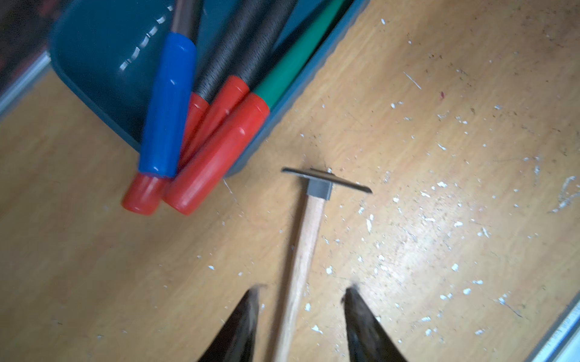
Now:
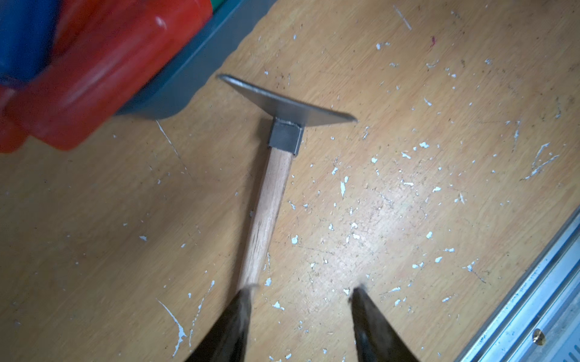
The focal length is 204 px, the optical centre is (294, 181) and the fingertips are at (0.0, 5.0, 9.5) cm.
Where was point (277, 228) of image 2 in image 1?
[314, 260]
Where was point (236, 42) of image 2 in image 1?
[280, 117]
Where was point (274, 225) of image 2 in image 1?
[312, 258]
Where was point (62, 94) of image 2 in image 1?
[191, 183]
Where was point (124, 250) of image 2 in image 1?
[197, 276]
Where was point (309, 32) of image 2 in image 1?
[334, 101]
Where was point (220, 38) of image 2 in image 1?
[273, 123]
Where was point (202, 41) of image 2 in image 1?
[262, 130]
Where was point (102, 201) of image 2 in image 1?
[184, 239]
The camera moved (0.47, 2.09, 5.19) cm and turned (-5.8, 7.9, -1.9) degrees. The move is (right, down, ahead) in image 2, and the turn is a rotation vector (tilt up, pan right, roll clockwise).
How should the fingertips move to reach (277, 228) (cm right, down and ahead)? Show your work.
In image 1: (314, 260)
Lens distortion: small
Corrected for the turn = (314, 260) rotated by (5.8, -7.9, 1.9) degrees = (283, 237)
Parallax in y = 237 - 228 = 9 px, too small to triangulate
Depth ≈ 21.7 cm
Right of the camera ≈ -1.8 cm
Down from the camera ≈ 4.6 cm
Offset = (right, down, depth) - fingertips = (-1.8, 4.6, 21.7) - (0.0, 5.0, 9.5) = (-1.8, -0.4, 12.2) cm
Is that point where the fingertips would close? no
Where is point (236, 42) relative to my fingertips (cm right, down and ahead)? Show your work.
In image 1: (280, 117)
Lens distortion: small
Corrected for the turn = (280, 117) rotated by (5.8, -7.9, 1.9) degrees = (253, 91)
Parallax in y = 91 - 42 = 49 px
Pixels from centre = 91 - 181 = -90 px
Depth = (focal length * move down - pixels from centre * move ahead) / parallax = (204 * 2.09 - (-90) * 5.19) / 49 = (426.36 - (-467.1)) / 49 = 893.46 / 49 = 18.2 cm
Right of the camera ≈ -5.2 cm
Down from the camera ≈ -11.7 cm
Offset = (right, down, depth) - fingertips = (-5.2, -11.7, 18.2) - (0.0, 5.0, 9.5) = (-5.2, -16.7, 8.7) cm
Is that point where the fingertips would close? no
